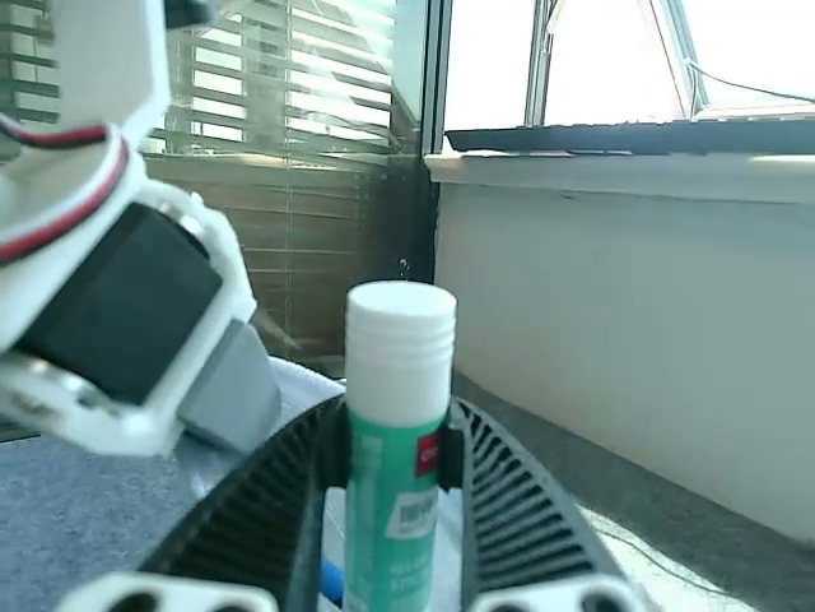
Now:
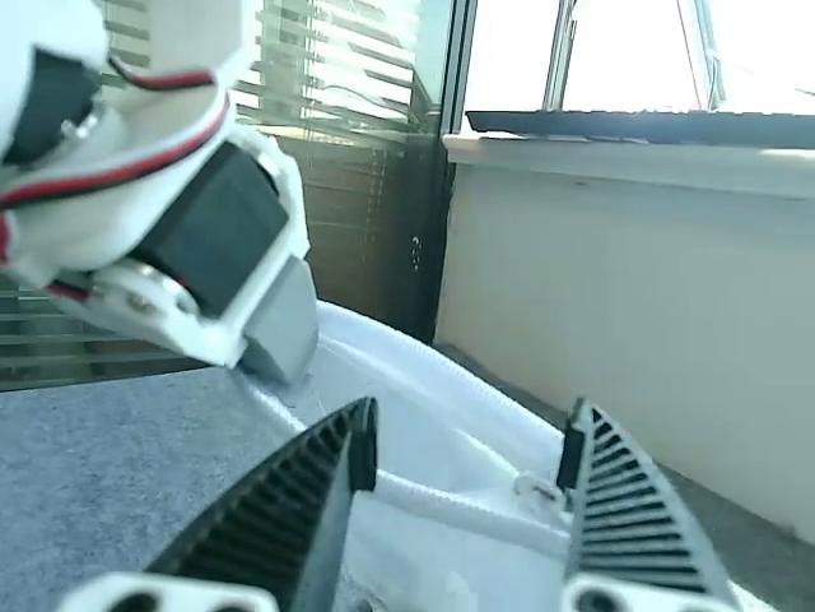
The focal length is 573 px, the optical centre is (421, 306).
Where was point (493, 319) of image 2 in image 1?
[486, 339]
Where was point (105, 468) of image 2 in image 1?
[84, 523]
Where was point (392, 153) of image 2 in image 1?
[374, 176]
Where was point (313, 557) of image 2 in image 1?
on the gripper
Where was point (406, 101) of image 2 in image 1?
[386, 123]
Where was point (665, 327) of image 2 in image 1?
[662, 340]
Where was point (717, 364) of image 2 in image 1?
[718, 376]
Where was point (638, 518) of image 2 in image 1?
on the gripper
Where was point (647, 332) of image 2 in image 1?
[644, 346]
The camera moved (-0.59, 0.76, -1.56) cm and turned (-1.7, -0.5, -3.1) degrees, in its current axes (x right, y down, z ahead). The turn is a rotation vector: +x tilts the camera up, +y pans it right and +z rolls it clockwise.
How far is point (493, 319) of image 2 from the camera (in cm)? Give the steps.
Same point in image 1: (486, 339)
Lens distortion: small
Without the rotation = (486, 339) rotated by (1.7, 0.5, 3.1) degrees = (490, 326)
Shift in y = 326 - 319 = 7 px, too small to triangulate
Estimated depth ≈ 70.4 cm
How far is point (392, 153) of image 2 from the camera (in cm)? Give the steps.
Same point in image 1: (374, 176)
Lens distortion: small
Without the rotation = (374, 176) rotated by (1.7, 0.5, 3.1) degrees = (386, 156)
Shift in x = 386 - 392 = -6 px, too small to triangulate
Estimated depth ≈ 75.6 cm
